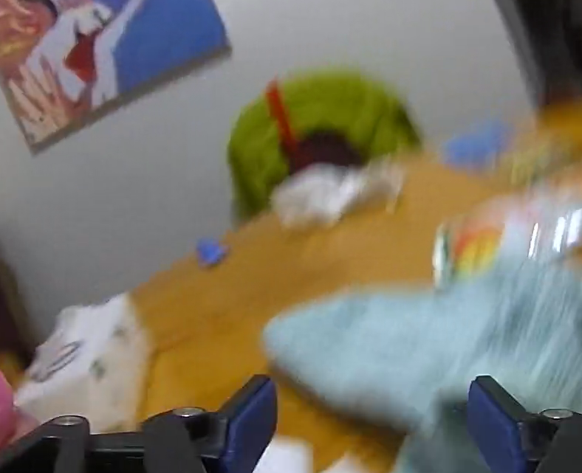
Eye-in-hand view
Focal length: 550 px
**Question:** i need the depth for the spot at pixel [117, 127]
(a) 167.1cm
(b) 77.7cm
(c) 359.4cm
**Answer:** a

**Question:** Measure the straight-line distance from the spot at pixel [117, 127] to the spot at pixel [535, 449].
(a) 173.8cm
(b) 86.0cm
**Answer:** a

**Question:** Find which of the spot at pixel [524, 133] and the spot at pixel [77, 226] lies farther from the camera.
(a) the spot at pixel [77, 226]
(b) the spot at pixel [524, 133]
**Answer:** a

